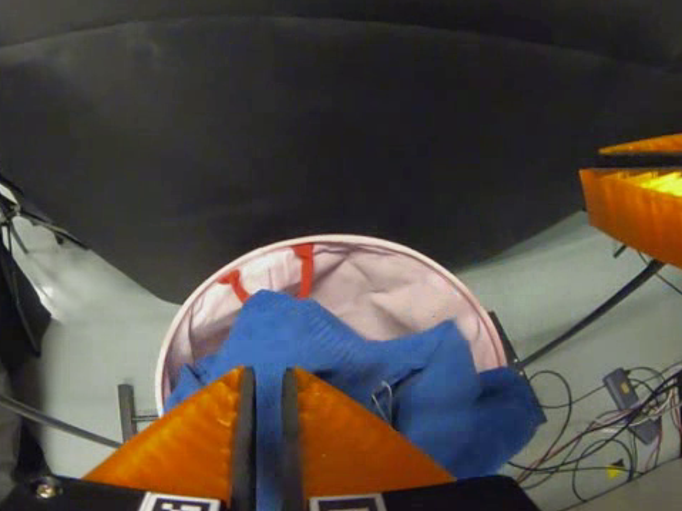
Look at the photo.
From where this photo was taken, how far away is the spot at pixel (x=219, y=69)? 44.8 cm
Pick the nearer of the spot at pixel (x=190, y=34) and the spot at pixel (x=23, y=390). the spot at pixel (x=190, y=34)
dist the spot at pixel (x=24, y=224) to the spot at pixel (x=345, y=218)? 66.1 cm
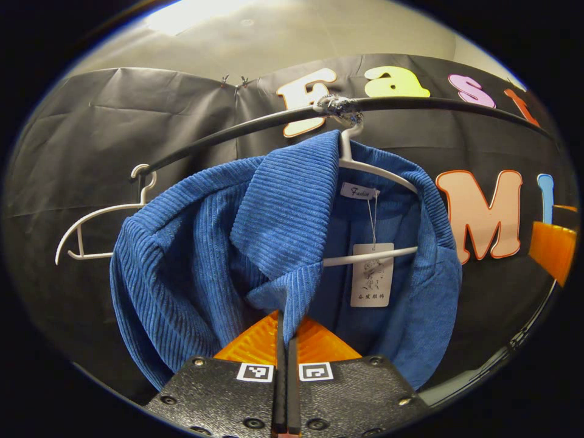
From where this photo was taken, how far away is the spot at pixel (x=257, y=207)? 11.9 cm
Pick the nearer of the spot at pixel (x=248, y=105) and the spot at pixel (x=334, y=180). the spot at pixel (x=334, y=180)
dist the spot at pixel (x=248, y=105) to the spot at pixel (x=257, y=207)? 90.0 cm
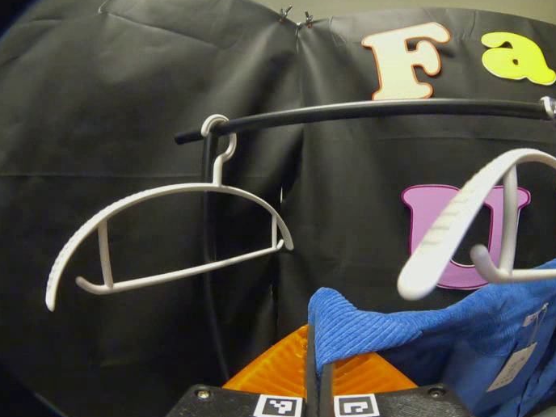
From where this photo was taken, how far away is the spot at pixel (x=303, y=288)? 69.4 cm
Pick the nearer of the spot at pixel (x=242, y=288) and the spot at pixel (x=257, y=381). the spot at pixel (x=257, y=381)
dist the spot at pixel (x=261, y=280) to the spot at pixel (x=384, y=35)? 89.8 cm
